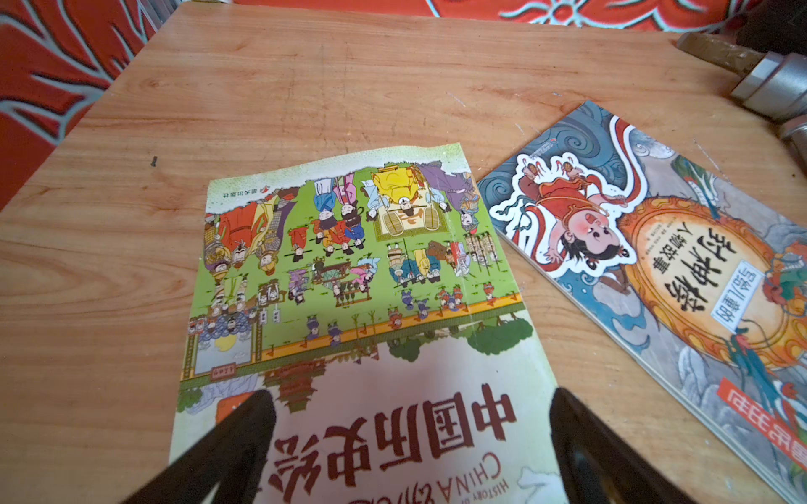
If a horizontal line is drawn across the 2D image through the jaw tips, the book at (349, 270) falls above it.
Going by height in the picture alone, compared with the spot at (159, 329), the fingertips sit lower.
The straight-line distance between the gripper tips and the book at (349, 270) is 0.093 m.
